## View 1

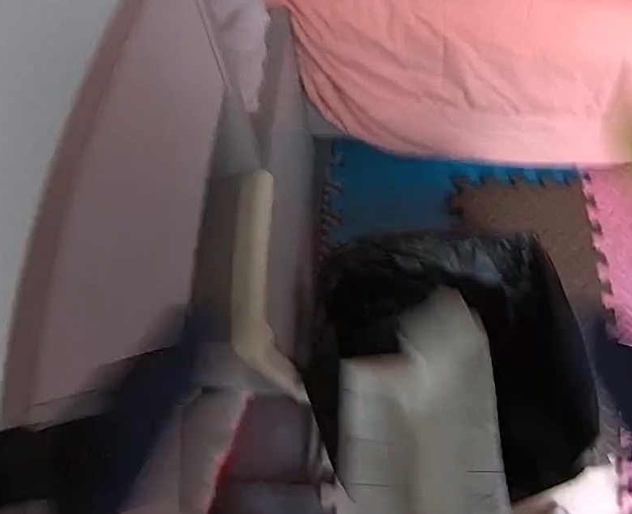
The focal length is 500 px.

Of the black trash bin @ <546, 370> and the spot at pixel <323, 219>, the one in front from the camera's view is the black trash bin @ <546, 370>.
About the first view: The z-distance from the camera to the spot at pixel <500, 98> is 75.8 cm.
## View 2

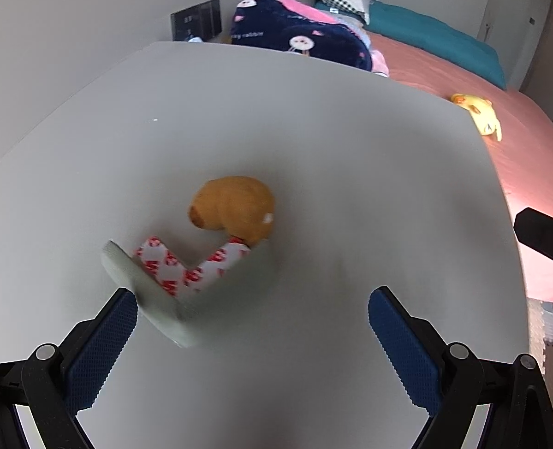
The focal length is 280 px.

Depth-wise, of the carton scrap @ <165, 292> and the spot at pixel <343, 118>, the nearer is the carton scrap @ <165, 292>.
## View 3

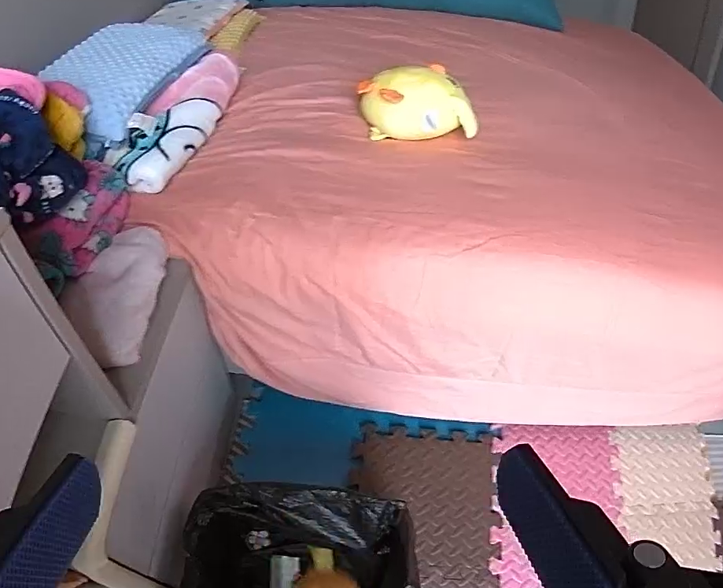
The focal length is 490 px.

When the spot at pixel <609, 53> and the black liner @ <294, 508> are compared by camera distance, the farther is the spot at pixel <609, 53>.
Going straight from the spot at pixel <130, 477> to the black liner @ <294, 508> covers 25.7 cm.
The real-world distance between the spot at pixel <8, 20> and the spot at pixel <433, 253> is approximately 99.6 cm.
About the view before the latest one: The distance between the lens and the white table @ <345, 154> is 21.7 cm.
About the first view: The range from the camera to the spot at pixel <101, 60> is 20.1 cm.
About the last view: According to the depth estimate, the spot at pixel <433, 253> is 69.8 cm from the camera.
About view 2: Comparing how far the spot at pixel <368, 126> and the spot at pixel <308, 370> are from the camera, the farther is the spot at pixel <368, 126>.
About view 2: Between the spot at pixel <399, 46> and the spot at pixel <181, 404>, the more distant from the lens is the spot at pixel <399, 46>.
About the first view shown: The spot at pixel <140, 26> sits 23.4 cm from the camera.
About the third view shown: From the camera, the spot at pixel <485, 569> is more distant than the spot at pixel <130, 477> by 25.8 cm.
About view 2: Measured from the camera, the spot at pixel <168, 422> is 9.9 cm away.
